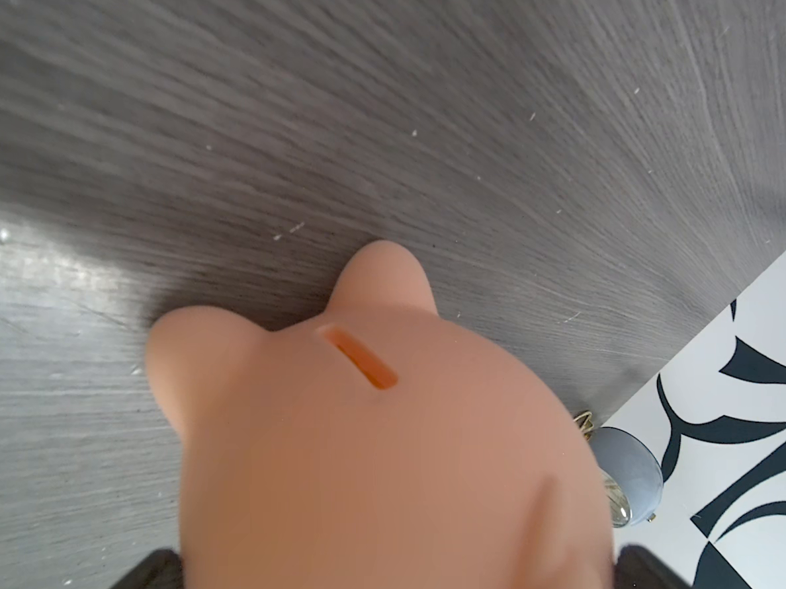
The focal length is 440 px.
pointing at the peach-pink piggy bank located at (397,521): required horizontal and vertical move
1 millimeter to the right, then 25 millimeters up.
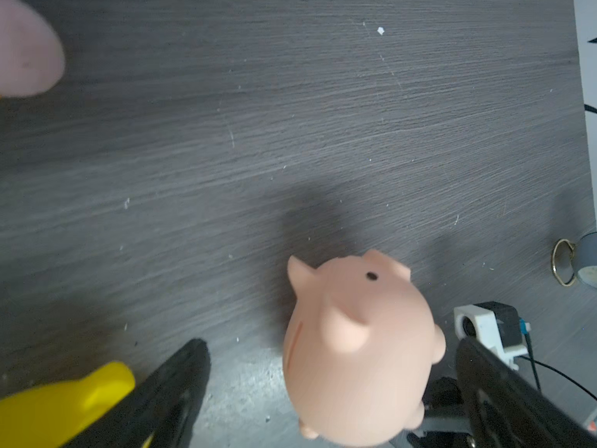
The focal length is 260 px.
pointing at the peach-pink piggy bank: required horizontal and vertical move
14 millimeters to the right, then 52 millimeters down.
